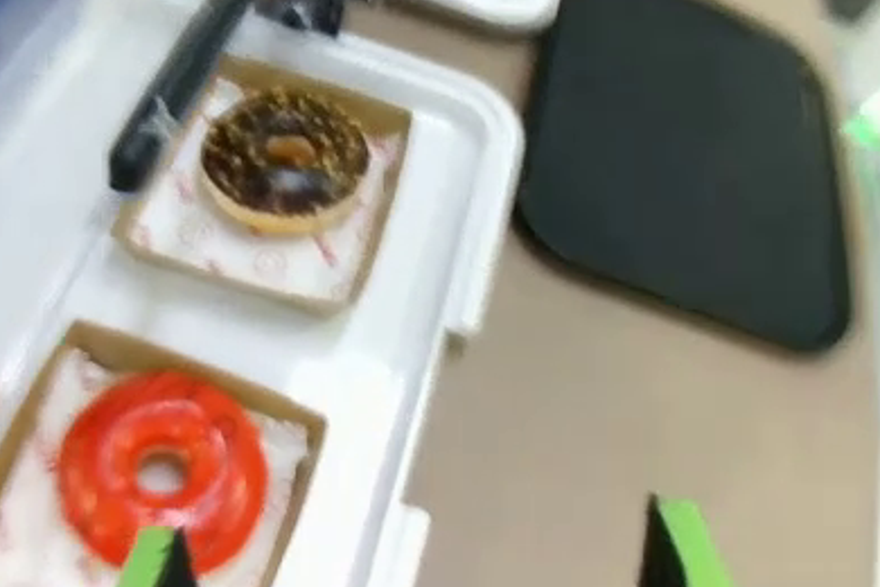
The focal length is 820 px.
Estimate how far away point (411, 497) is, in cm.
38.7
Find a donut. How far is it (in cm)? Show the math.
Location: (170, 418)
Opposite edges: (60, 459), (266, 481)
Apparent size = √((266 − 60)² + (481 − 459)²) = 207 px
Physical size ≈ 8.9 cm
Distance from the camera = focal length × physical size / apparent size = 820 × 8.9 / 207 = 35.3 cm
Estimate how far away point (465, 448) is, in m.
0.406
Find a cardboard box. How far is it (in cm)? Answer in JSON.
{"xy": [116, 351], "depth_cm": 36.4}
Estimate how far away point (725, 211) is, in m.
0.531
